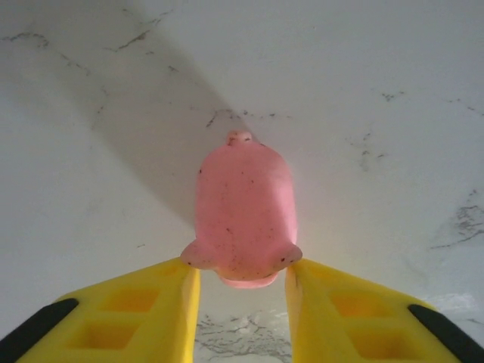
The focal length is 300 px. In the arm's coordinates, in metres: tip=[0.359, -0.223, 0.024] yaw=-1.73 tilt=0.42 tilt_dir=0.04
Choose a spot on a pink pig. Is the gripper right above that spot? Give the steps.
Pink pig: pixel (246, 224)
Spot straight below the gripper: (243, 272)
Offset right in the image ≈ 0.002 m
Offset up in the image ≈ 0.019 m
Image right, in the arm's axes = (cos(yaw), sin(yaw)) = (cos(-1.73), sin(-1.73)) = (-0.159, -0.987)
Image up, in the arm's axes = (-sin(yaw), cos(yaw)) = (0.987, -0.159)
Move = offset right * image right + offset up * image up = 0.002 * (-0.159, -0.987) + 0.019 * (0.987, -0.159) = (0.018, -0.005) m
Target = tip + move = (0.359, -0.223) + (0.018, -0.005) = (0.377, -0.228) m
Length of the move = sqrt(0.018^2 + (-0.005)^2) = 0.019 m
Lined up (within 0.02 m)? 0.019 < 0.02, so yes
